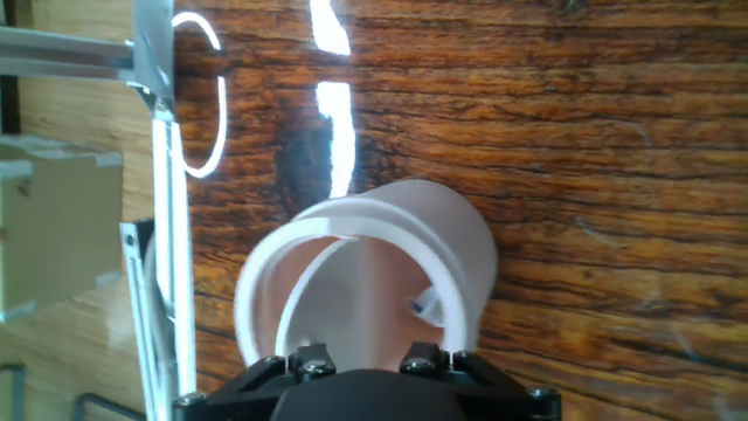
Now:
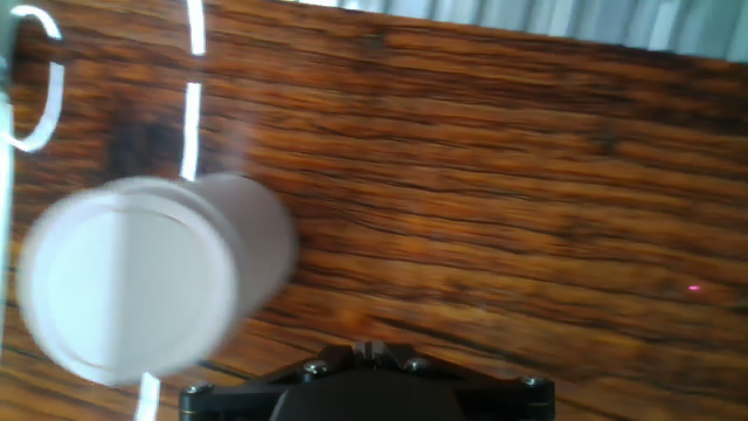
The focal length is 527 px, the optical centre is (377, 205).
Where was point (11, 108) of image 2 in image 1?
[177, 126]
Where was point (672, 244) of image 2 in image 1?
out of view
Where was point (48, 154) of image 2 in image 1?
[221, 173]
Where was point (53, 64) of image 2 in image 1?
[219, 79]
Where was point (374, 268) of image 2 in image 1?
[597, 278]
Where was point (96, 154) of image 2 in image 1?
[268, 169]
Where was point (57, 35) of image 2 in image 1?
[216, 44]
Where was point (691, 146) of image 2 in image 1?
out of view
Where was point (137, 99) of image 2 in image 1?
[307, 106]
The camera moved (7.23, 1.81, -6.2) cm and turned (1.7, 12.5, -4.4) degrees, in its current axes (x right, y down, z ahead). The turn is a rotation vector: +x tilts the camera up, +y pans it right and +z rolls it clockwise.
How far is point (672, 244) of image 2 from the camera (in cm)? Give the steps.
In image 1: out of view, so can't triangulate
Estimated depth ≈ 43.9 cm
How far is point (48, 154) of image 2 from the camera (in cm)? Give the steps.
In image 1: (221, 173)
Lens distortion: small
With the camera's turn undone = (221, 173) rotated by (-1.7, -12.5, 4.4) degrees = (88, 169)
Parallax in x = 88 - 48 = 40 px
Pixels from centre = 88 - 377 = -289 px
Depth = (focal length * move right - pixels from centre * move ahead) / parallax = (527 * 7.23 - (-289) * (-6.2)) / 40 = (3810.21 - 1791.8) / 40 = 2018.41 / 40 = 50.5 cm
